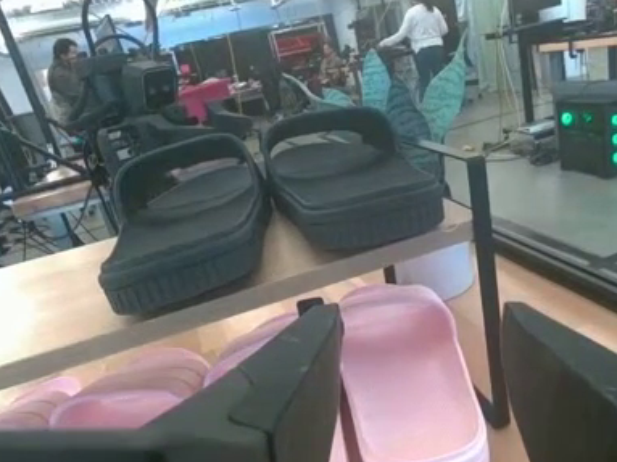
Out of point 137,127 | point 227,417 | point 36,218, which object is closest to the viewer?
point 227,417

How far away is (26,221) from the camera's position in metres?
1.88

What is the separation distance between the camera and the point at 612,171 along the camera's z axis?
329.4cm

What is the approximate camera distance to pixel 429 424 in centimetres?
30.3

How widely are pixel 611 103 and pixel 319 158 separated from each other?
3485mm

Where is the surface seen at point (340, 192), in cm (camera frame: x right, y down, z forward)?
(1.8, -2.0, 27.5)

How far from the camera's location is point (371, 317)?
17.49 inches

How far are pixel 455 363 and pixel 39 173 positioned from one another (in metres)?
2.10

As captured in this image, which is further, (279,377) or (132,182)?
(132,182)

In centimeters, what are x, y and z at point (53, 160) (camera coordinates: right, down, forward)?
(-96.9, -27.0, 213.5)

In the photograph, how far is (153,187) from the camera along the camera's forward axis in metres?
0.35

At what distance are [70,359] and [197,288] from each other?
6.8 centimetres

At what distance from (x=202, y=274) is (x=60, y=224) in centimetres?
184.4

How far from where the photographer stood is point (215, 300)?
0.25m

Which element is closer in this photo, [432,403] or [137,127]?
[432,403]

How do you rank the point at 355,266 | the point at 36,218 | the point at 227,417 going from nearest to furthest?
the point at 227,417
the point at 355,266
the point at 36,218

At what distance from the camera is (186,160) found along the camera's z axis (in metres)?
0.35

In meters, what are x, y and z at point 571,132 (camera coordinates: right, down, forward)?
(1.860, -0.700, 3.473)

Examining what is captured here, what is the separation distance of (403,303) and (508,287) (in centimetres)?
11.9

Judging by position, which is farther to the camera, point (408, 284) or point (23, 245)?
point (23, 245)

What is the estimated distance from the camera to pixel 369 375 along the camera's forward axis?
36.9cm

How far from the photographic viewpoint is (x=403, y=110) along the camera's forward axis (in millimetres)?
429

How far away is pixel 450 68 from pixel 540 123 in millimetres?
4187
